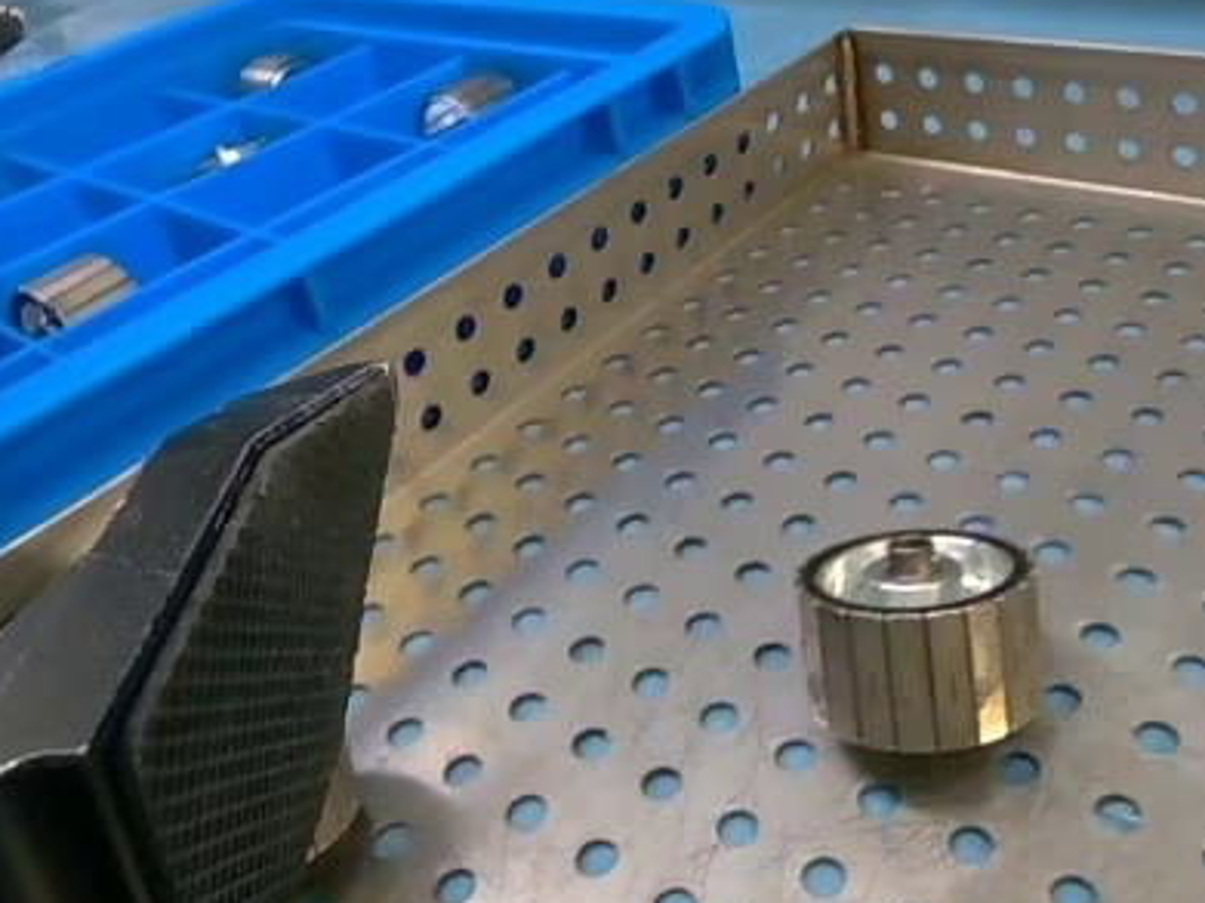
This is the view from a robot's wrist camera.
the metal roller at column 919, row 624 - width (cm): 3
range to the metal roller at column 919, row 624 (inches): 7
